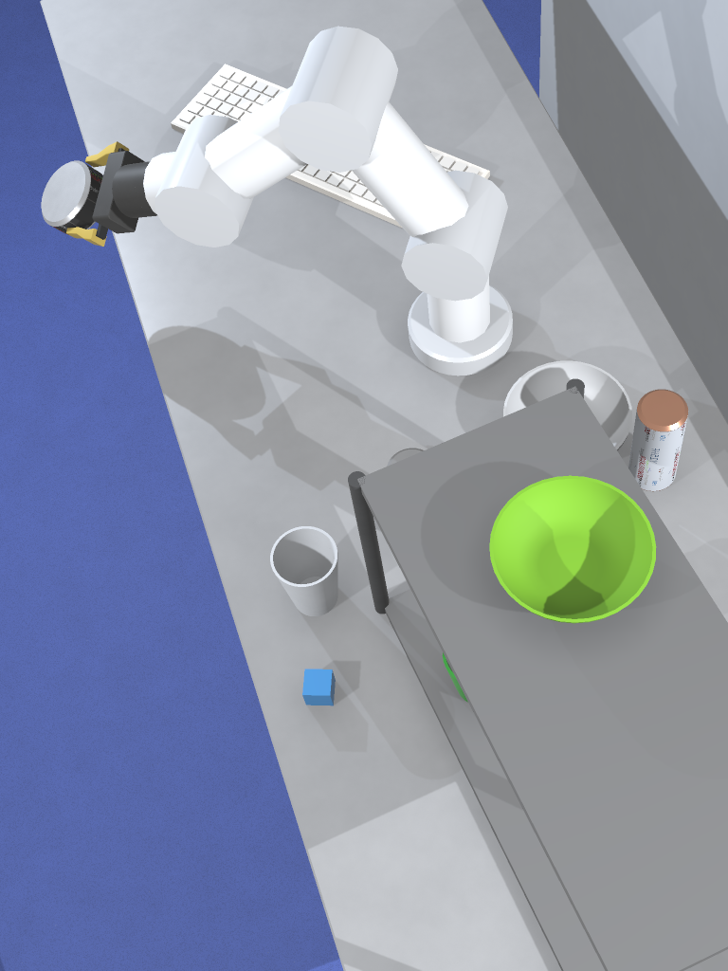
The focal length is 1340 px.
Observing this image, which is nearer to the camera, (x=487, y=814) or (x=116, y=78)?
(x=487, y=814)

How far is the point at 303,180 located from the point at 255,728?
97.3 centimetres

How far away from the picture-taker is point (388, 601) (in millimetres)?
1446

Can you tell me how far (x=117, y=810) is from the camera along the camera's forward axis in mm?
2239

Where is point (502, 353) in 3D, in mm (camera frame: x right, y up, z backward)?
(167, 159, -1605)

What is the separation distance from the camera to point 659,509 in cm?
149.3

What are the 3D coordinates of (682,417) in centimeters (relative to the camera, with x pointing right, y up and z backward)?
(33.1, 7.1, -139.4)

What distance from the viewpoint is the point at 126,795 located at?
7.383 ft

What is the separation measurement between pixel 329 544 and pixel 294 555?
5.0cm

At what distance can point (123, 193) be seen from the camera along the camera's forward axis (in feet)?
4.965

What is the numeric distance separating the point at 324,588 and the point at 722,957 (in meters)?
0.524

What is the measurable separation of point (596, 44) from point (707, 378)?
57.2 cm

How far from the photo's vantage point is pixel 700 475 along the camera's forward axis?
1.510 m

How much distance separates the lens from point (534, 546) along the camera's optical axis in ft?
3.839

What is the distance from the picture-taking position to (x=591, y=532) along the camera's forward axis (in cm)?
117.2

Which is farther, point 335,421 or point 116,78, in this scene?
point 116,78

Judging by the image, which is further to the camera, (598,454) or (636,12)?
(636,12)
